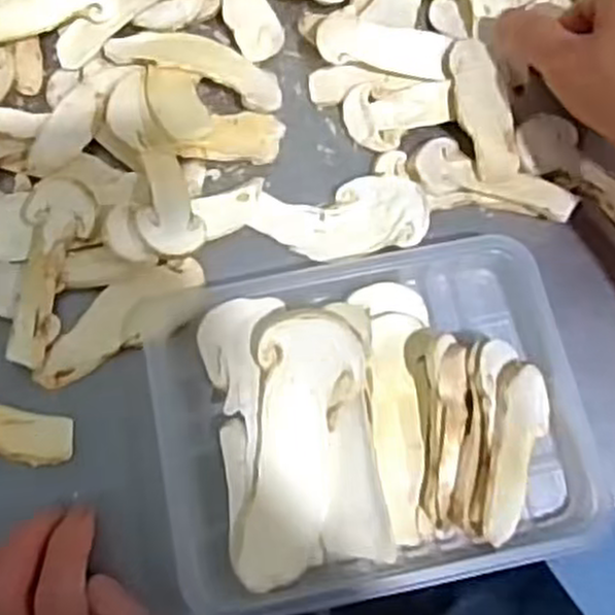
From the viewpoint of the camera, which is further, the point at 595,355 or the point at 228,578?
the point at 595,355

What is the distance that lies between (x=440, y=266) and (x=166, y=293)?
12.9 cm

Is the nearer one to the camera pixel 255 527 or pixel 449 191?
pixel 255 527

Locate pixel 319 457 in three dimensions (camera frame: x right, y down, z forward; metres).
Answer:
(0.004, 0.062, 0.350)

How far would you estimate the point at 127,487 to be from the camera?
1.168 feet

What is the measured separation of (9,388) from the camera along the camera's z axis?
36.0 cm

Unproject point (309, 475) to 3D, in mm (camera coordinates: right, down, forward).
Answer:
(0, 70, 350)

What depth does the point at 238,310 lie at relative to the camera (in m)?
0.359

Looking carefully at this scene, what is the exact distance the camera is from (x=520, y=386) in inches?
14.02

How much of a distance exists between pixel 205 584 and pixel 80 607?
0.163 feet

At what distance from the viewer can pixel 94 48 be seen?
1.287 feet

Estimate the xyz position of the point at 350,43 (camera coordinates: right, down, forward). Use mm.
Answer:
(22, -133, 393)

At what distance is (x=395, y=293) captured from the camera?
37.4 cm

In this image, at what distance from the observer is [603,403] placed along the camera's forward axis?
15.12 inches

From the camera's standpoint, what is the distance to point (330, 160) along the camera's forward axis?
39.9 cm

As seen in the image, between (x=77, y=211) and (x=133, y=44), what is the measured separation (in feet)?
0.302

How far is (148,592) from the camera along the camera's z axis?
344 mm

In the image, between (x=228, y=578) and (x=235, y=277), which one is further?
(x=235, y=277)

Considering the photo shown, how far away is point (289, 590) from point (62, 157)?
22.3 cm

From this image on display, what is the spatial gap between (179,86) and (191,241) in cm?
8.4

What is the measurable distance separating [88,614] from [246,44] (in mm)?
275
